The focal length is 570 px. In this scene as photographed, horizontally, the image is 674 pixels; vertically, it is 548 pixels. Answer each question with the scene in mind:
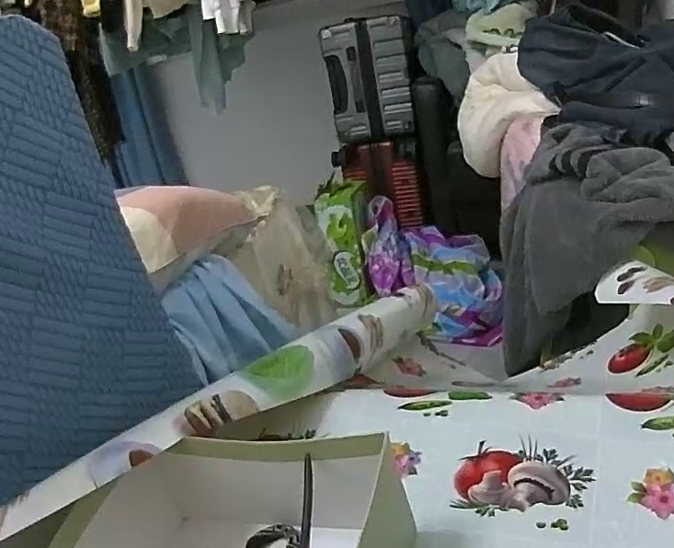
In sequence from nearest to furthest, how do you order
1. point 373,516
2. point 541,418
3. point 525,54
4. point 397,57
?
point 373,516
point 541,418
point 525,54
point 397,57

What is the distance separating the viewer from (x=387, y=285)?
61.73 inches

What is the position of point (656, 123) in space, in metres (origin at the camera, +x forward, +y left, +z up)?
(0.852, -0.530, 0.289)

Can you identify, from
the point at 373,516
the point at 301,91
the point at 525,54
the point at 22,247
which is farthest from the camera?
the point at 301,91

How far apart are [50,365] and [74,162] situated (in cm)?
19.8

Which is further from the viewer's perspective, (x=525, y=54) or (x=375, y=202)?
(x=375, y=202)

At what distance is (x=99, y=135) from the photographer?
176.0cm

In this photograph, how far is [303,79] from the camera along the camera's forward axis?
2.341 metres

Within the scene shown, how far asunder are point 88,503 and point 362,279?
4.231ft

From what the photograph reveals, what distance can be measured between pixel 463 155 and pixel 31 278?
1218mm

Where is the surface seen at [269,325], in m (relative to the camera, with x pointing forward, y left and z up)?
(0.796, 0.095, -0.069)

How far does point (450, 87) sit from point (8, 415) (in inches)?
57.27

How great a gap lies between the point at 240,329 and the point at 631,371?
53.6 centimetres

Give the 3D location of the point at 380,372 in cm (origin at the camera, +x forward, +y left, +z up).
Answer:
(82.0, -6.3, -14.5)

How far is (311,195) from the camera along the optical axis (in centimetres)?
259.5

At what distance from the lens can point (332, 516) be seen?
43.0 centimetres

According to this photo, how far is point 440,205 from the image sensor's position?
1726 millimetres

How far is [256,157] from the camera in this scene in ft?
8.430

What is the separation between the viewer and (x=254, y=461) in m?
0.417

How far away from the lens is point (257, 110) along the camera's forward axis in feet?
8.069

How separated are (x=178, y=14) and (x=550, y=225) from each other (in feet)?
4.940

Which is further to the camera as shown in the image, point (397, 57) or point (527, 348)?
point (397, 57)

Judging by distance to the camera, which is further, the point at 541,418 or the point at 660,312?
the point at 660,312
